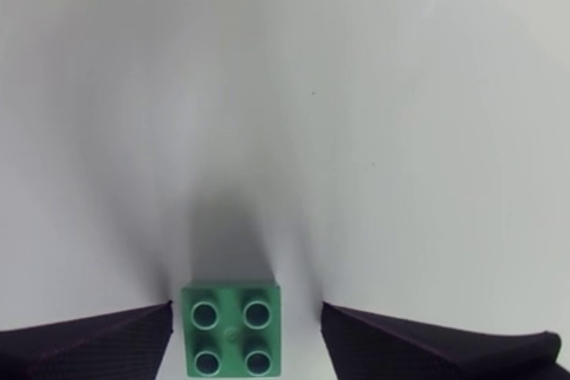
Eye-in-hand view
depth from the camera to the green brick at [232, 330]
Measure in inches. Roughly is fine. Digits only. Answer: 4
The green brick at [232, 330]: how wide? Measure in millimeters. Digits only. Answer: 32
